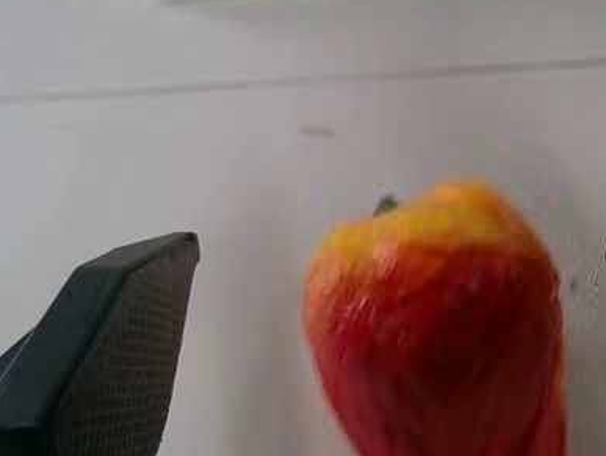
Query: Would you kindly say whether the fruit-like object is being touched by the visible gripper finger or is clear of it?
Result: It is clear of the visible finger, with a gap between them.
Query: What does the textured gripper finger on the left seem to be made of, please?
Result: Rubber or plastic
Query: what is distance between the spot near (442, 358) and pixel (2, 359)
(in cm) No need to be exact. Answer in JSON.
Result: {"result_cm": 6}
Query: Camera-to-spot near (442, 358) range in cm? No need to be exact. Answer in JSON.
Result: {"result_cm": 10}
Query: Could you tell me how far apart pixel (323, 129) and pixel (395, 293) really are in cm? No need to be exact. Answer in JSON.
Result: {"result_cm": 10}
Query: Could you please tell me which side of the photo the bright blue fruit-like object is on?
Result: Right side, but it's red and yellow.
